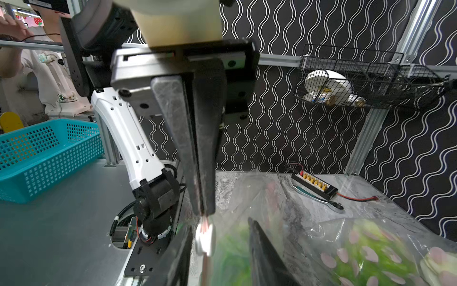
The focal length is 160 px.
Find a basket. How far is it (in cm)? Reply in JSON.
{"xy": [335, 80], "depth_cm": 40.5}
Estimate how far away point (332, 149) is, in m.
0.696
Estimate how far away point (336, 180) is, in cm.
63.4
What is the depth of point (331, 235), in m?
0.351
